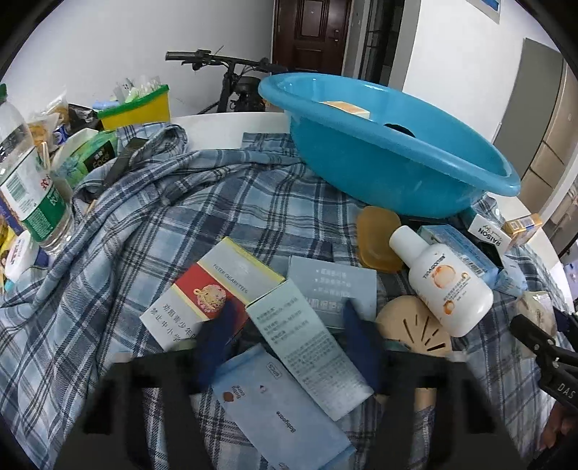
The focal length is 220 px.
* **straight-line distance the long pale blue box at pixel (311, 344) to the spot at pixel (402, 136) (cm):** 13.0
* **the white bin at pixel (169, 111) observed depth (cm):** no white bin in this image
